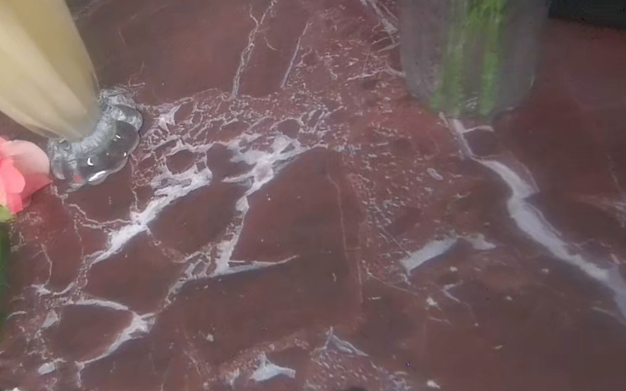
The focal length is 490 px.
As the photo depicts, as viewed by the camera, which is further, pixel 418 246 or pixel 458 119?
pixel 458 119

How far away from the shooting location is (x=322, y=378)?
0.308m

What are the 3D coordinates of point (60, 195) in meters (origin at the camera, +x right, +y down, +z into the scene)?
(-0.214, 0.002, 0.387)

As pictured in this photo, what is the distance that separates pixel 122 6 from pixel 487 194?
0.379 meters

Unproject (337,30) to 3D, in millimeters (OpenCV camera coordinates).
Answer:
(18, -128, 420)

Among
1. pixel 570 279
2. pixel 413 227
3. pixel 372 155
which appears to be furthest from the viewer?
pixel 372 155

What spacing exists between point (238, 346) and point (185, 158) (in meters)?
0.142

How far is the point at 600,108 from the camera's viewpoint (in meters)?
0.360

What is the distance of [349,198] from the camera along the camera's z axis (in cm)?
35.3

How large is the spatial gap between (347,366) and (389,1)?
26.8 cm

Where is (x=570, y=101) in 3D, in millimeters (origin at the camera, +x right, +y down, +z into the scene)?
(151, -58, 363)

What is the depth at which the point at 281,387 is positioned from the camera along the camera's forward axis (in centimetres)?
30.8

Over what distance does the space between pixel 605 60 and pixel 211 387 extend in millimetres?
312

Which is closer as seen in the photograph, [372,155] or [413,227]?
[413,227]

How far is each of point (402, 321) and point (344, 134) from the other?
0.124 metres

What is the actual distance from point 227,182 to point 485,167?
0.546 ft

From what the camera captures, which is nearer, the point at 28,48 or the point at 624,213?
the point at 28,48

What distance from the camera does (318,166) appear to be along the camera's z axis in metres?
0.368

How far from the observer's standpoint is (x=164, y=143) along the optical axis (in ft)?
1.298

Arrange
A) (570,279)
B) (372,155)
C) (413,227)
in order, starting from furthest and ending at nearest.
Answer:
(372,155)
(413,227)
(570,279)

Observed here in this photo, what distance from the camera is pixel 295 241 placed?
345mm

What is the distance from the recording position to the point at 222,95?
0.408 meters

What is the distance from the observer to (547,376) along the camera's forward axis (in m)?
0.301
